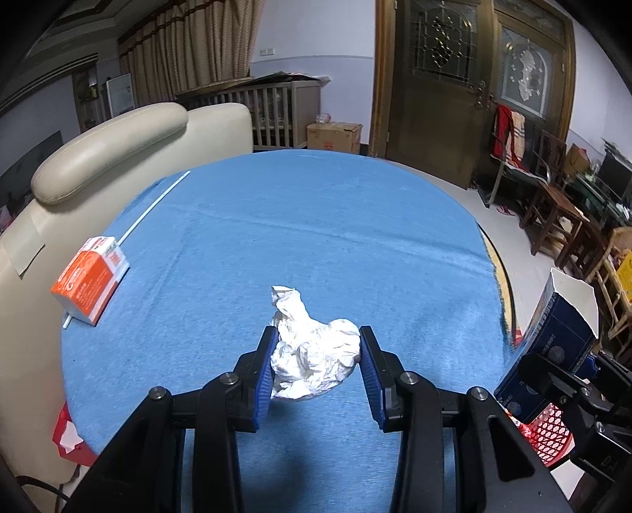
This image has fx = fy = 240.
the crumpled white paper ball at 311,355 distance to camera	3.8 inches
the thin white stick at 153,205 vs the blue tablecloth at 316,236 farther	the thin white stick
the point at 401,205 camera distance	17.7 inches
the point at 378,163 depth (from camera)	24.6 inches
